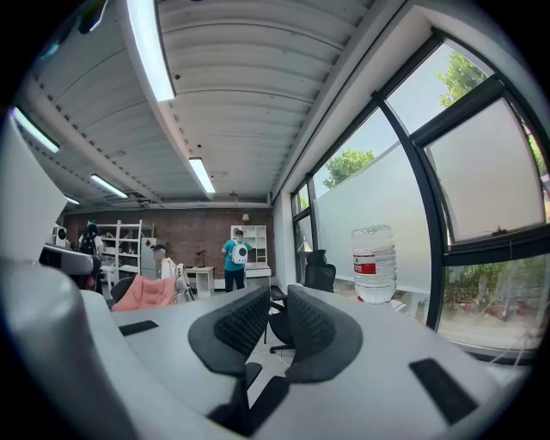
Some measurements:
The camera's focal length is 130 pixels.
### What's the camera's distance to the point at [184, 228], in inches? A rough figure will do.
151 in, roughly.

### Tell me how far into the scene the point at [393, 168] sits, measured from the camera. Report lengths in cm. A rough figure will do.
The camera is 94 cm from the point at [393, 168].

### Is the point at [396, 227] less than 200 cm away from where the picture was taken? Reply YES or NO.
YES

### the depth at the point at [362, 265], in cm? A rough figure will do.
Roughly 62 cm.

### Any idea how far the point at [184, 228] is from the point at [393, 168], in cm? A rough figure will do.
Around 515 cm, point to point.

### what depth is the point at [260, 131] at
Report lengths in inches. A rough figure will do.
Somewhere near 73 in.

